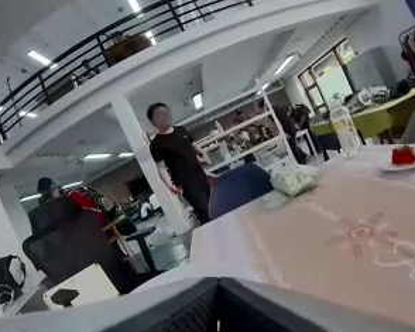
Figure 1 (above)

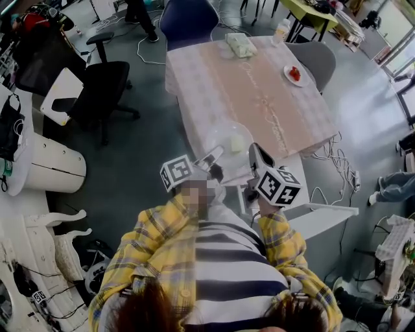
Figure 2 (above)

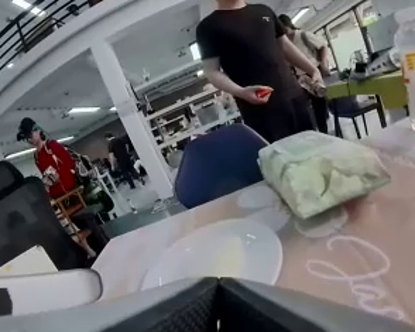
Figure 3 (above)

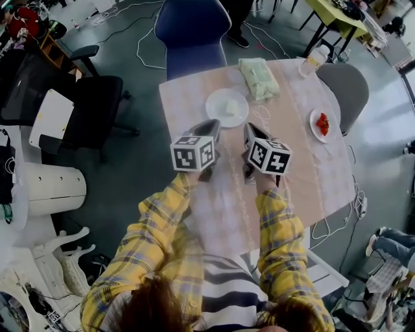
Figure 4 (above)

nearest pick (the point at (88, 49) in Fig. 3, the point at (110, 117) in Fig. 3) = The point at (88, 49) in Fig. 3
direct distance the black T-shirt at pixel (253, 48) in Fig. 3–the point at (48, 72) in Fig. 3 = 2.9m
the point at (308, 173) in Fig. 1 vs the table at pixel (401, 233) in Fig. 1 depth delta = 0.3m
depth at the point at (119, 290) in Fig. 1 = 1.1m
